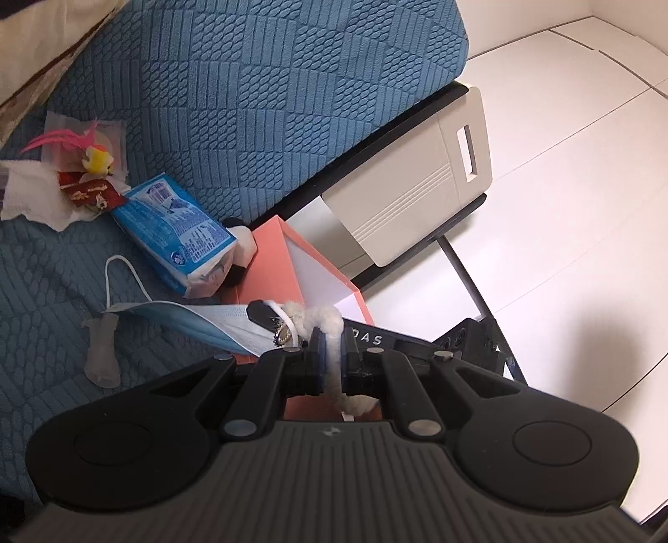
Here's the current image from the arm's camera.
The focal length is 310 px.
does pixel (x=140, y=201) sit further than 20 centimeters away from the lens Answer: Yes.
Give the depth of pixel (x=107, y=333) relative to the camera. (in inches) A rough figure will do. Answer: 8 inches.
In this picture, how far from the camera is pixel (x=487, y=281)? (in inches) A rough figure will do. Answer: 29 inches.
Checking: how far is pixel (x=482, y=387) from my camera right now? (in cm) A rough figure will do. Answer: 8 centimeters.
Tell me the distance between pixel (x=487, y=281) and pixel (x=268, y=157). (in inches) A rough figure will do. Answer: 24 inches.
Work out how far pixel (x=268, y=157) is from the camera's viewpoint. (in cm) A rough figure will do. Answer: 40 centimeters.
